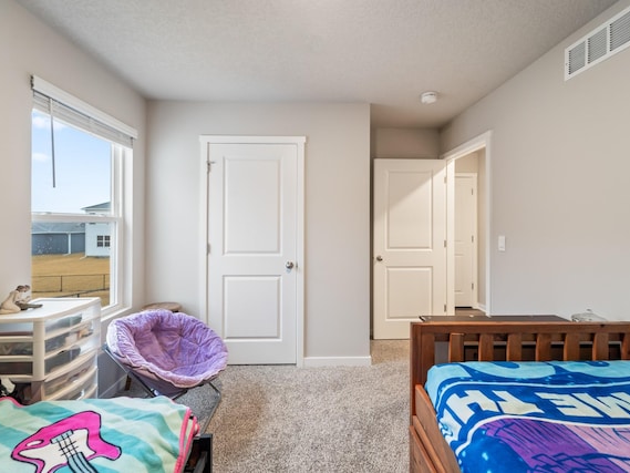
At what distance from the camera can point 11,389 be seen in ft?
4.17

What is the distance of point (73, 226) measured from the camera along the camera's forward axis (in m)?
2.11

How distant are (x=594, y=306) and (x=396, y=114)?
2328 mm

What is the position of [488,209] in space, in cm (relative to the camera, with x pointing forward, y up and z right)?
(251, 23, 149)

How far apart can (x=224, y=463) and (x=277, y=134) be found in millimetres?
2445

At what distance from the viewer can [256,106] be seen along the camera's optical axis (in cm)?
279

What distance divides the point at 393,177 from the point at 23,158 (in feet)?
9.82

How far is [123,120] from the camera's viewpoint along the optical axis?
97.1 inches

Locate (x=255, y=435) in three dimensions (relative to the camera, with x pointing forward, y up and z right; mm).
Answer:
(1813, -1191, -352)

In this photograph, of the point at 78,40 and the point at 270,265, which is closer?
the point at 78,40

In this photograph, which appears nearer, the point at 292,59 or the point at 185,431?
the point at 185,431

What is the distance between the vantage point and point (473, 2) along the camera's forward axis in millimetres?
1497

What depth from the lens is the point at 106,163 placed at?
2449 millimetres

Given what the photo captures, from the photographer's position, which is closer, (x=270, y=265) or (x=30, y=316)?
(x=30, y=316)

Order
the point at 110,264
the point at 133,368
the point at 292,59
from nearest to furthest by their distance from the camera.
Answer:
the point at 133,368 → the point at 292,59 → the point at 110,264

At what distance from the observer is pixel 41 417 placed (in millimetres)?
1112

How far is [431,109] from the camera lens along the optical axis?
2.92 m

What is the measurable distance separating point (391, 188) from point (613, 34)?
208 centimetres

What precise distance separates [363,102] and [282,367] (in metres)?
2.53

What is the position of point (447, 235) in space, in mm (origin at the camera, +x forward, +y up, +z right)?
(3370, 14, 1528)

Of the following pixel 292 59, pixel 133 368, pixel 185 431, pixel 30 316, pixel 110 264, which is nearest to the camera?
pixel 185 431

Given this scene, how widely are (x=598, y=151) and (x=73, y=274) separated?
333 cm

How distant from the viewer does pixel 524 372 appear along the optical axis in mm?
1151
